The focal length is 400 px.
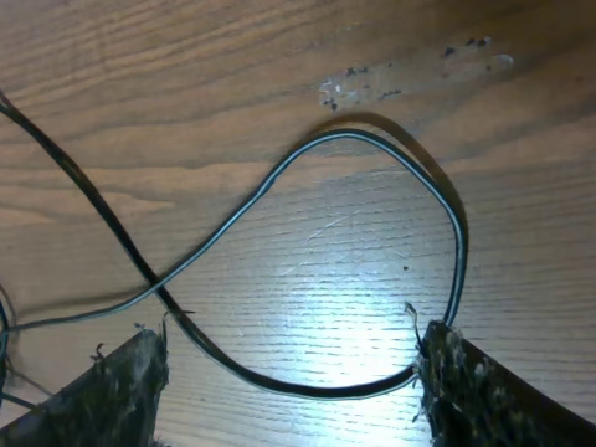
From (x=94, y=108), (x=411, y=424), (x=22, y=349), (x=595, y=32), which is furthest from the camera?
(x=22, y=349)

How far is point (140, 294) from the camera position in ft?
0.846

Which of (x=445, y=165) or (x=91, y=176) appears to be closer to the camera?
(x=445, y=165)

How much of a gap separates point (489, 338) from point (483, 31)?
13.6 cm

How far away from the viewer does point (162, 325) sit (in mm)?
261

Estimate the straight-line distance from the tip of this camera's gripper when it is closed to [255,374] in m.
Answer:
0.162

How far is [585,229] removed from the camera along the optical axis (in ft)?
0.559

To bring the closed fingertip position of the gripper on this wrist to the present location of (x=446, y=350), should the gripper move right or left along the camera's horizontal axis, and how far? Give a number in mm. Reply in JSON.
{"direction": "right", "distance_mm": 34}

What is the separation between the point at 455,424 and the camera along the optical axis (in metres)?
0.067

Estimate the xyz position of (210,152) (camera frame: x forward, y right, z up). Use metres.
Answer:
(0.221, -0.048, 0.039)

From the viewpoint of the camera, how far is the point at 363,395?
0.730 ft

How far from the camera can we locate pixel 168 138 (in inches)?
8.96

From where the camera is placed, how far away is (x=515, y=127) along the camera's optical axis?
17.0cm

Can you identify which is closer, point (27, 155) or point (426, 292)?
point (426, 292)

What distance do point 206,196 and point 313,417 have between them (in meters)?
0.143

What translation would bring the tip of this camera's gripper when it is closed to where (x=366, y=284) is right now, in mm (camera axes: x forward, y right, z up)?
(112, 39, 3)

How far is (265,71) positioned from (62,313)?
23.3 cm

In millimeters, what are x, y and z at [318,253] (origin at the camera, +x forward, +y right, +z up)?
(213, 11, -16)

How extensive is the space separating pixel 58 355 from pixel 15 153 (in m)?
0.156

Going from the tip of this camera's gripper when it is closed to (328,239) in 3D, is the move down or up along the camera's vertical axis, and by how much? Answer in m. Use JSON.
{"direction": "up", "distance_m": 0.026}

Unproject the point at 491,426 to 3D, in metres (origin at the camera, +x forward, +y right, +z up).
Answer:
(0.062, 0.029, -0.031)

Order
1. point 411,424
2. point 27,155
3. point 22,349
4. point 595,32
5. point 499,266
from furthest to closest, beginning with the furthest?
point 22,349 → point 27,155 → point 411,424 → point 499,266 → point 595,32

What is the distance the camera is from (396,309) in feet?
0.674

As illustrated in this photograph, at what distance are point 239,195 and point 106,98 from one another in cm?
10.3

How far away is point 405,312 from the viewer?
204mm

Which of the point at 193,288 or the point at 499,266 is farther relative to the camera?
the point at 193,288

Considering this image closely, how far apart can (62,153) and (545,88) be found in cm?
27.0
